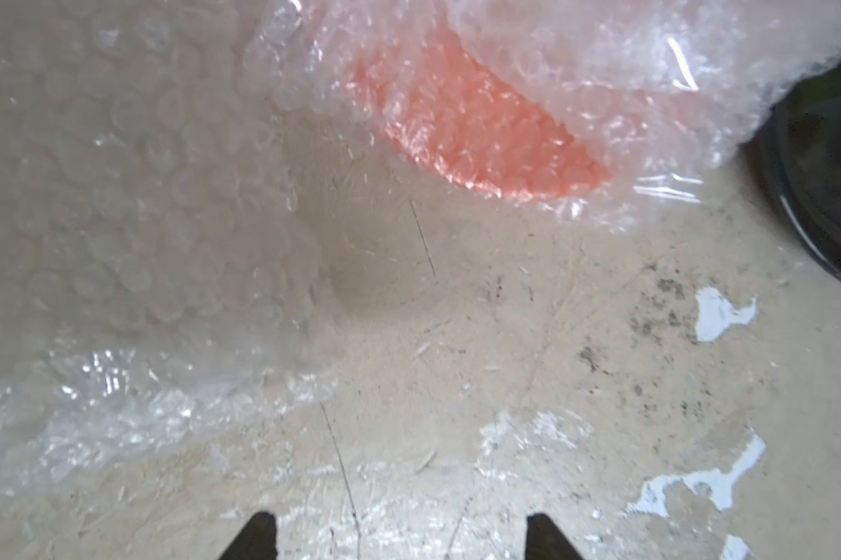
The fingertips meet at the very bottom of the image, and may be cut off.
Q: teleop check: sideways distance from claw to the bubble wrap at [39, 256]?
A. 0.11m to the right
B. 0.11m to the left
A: B. 0.11m to the left
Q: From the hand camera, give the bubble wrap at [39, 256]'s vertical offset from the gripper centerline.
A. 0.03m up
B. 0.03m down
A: A. 0.03m up
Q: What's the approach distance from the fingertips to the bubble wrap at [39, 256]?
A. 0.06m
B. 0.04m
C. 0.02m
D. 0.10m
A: A. 0.06m
